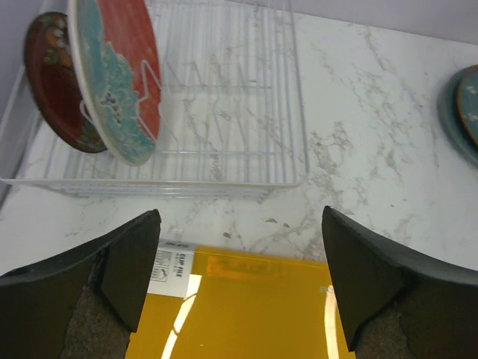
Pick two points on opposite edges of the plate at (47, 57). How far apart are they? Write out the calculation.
Real span ≈ 13.7 cm
Edges: (37, 17), (77, 148)
Span in pixels = √((77 − 37)² + (148 − 17)²) = 137 px
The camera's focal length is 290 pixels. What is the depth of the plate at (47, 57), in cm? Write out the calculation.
Distance from the camera = focal length × real span ÷ span in pixels = 290 × 13.7 ÷ 137 = 29.0 cm
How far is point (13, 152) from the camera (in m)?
0.418
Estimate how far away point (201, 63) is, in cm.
47.4
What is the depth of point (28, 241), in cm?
35.7
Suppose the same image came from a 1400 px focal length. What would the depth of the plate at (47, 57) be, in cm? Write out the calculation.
Distance from the camera = focal length × real span ÷ span in pixels = 1400 × 13.7 ÷ 137 = 140.0 cm
